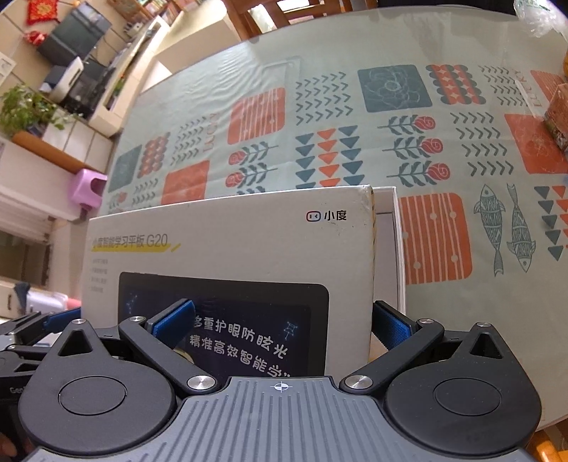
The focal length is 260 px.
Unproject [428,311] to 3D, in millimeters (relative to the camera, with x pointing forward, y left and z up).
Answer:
(242, -155, -72)

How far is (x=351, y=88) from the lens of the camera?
0.345m

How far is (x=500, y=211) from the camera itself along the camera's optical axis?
9.02 inches

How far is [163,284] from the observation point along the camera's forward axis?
0.142 m

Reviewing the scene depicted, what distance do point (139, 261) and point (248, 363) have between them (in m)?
0.095

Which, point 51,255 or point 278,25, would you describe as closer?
point 278,25

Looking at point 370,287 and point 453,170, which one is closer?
point 370,287

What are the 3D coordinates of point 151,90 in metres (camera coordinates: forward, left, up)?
(0.587, 0.356, 0.421)

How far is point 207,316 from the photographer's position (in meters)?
0.128

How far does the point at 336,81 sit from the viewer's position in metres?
0.359

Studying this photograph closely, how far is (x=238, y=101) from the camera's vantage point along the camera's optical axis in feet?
1.397

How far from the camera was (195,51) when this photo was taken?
1.636 meters

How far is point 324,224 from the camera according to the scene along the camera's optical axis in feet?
0.374

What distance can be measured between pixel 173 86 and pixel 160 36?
3.029m

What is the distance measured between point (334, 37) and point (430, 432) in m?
0.563

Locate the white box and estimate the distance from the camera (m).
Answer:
(227,245), 0.130 m

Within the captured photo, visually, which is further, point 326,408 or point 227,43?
point 227,43

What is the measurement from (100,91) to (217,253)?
287.1 cm
